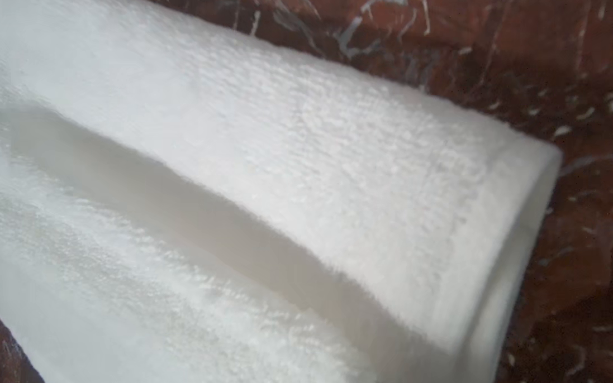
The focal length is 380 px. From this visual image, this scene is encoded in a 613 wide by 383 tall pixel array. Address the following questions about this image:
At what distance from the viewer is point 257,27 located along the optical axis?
0.461ft

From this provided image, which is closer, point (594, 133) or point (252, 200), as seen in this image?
point (594, 133)

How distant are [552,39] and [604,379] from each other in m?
0.079

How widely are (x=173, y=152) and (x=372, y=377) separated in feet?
0.328

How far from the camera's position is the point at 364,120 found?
0.098 m

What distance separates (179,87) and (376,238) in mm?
88

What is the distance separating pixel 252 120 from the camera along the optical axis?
0.121 m

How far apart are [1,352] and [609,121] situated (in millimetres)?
421

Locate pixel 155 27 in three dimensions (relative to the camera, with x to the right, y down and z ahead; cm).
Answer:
(-5.4, -5.7, 15.0)

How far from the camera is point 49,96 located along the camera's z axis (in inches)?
7.62

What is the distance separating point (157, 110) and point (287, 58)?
60 millimetres

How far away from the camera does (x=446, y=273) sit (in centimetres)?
8.6

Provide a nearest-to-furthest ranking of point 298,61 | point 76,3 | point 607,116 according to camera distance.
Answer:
point 607,116 → point 298,61 → point 76,3

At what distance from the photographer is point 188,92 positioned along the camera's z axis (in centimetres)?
13.8

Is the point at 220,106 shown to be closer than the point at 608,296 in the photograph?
No

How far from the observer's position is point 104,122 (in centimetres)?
17.0

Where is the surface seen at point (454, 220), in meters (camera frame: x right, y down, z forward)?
(0.035, 0.006, 0.084)

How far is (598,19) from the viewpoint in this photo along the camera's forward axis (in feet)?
0.254

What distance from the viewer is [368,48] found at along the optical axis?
0.114m

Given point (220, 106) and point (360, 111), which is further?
point (220, 106)

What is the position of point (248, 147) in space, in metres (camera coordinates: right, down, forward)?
(-0.017, -0.013, 0.123)

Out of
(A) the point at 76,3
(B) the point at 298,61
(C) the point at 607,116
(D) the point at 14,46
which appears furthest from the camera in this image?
(D) the point at 14,46

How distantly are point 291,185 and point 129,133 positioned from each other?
0.081m
